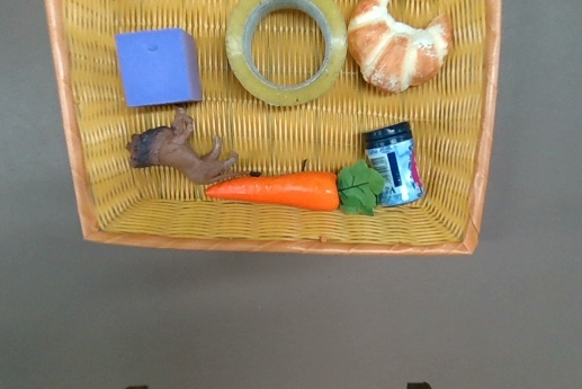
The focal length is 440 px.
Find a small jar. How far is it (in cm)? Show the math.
Position in the image: (390, 144)
Edges: (384, 128), (405, 203)
Size in pixels = sqrt((405 - 384)**2 + (203 - 128)**2) = 78 px
Physical size ~ 7.5 cm
Depth = focal length * physical size / size in pixels = 440 * 7.5 / 78 = 42.3 cm
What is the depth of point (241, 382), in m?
0.533
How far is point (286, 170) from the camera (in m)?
0.468
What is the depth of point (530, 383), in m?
0.538
